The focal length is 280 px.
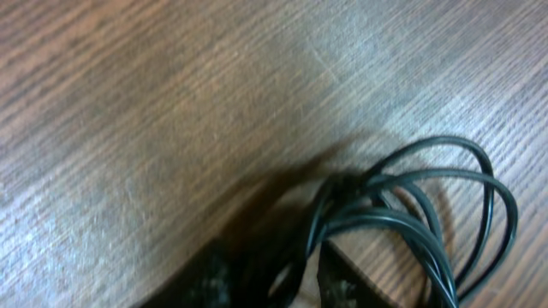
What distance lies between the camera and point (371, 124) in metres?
0.114

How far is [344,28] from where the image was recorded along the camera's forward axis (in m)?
0.108

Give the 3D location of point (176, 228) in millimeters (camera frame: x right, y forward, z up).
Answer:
(-34, 97, -26)

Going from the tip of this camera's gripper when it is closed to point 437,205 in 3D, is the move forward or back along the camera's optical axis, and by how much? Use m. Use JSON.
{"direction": "forward", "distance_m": 0.032}

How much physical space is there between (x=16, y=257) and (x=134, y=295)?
3.7cm

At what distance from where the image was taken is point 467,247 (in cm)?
13.5

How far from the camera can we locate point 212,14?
3.72 inches

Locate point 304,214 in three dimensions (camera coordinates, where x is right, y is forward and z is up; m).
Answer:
(0.012, 0.108, -0.023)

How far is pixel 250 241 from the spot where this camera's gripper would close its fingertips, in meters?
0.012

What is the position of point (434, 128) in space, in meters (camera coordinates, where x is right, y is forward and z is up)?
(0.071, 0.123, 0.012)

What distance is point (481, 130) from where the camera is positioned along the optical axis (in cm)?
13.1

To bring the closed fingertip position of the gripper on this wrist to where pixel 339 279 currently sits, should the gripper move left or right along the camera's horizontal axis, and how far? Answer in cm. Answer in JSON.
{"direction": "right", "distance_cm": 1.7}

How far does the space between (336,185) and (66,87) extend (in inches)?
3.82

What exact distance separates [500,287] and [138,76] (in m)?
0.195

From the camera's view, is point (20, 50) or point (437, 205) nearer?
point (20, 50)

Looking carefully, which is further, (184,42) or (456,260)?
(456,260)

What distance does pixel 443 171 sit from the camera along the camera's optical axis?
4.84 inches

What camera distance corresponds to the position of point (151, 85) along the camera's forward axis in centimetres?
9.1

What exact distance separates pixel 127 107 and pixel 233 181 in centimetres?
4.3

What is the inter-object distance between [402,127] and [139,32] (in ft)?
0.351

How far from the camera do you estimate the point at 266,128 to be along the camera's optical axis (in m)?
0.103

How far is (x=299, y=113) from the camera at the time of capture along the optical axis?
106 mm

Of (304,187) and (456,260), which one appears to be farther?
(456,260)

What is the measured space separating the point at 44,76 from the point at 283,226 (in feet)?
0.303

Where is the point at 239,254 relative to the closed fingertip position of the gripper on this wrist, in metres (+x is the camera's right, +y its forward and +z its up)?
(-0.012, 0.008, -0.003)
